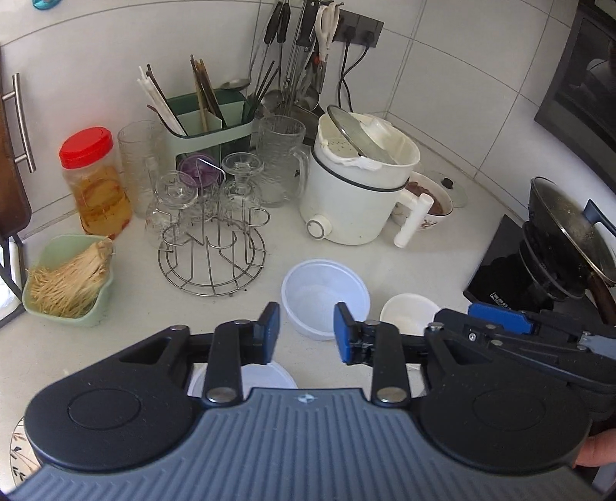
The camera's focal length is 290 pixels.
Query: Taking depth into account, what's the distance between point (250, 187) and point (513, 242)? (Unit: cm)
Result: 68.5 cm
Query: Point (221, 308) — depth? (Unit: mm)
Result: 377 mm
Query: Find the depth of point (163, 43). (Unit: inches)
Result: 13.6 in
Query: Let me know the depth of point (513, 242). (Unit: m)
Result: 0.645 m
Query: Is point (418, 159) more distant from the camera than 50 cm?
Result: No
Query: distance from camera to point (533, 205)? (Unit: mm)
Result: 479 mm
